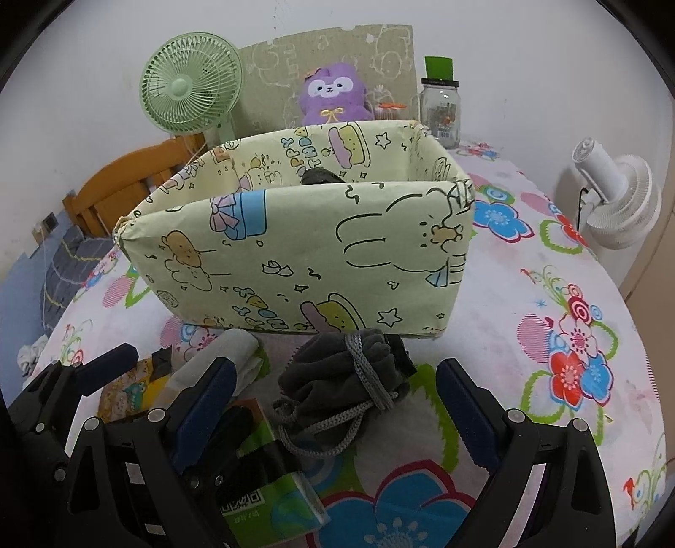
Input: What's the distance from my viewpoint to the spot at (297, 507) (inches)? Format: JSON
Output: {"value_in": 3.0}
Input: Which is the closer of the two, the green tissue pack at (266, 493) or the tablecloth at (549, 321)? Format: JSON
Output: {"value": "green tissue pack"}
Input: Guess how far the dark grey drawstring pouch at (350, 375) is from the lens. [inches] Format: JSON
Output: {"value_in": 4.3}
